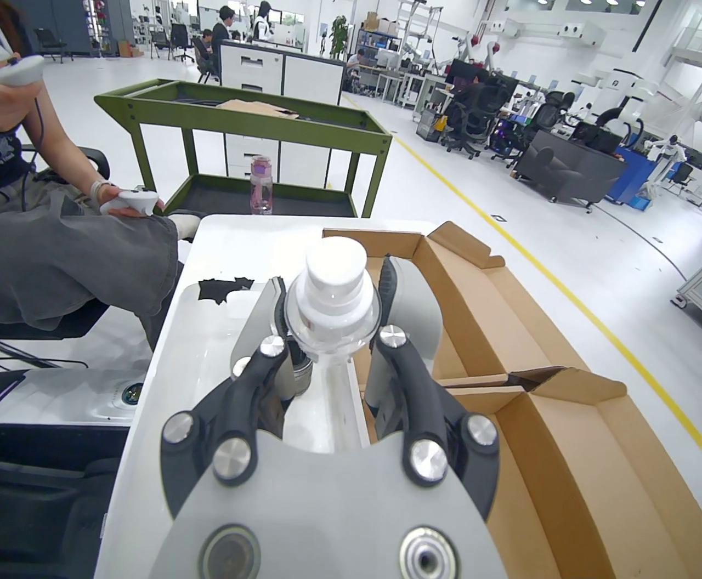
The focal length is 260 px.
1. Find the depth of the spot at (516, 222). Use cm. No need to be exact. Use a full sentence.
The spot at (516, 222) has a depth from the camera of 240cm.
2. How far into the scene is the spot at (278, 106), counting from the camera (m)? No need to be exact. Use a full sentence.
The spot at (278, 106) has a depth from the camera of 0.92m.
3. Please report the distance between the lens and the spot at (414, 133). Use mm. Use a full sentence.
The spot at (414, 133) appears at a camera distance of 4348mm.
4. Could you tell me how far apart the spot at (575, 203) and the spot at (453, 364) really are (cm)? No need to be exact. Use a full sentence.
The spot at (453, 364) lies at a distance from the spot at (575, 203) of about 419cm.
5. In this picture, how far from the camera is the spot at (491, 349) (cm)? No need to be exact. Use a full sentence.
From the viewpoint of this photo, the spot at (491, 349) is 35cm away.
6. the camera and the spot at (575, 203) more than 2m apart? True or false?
true
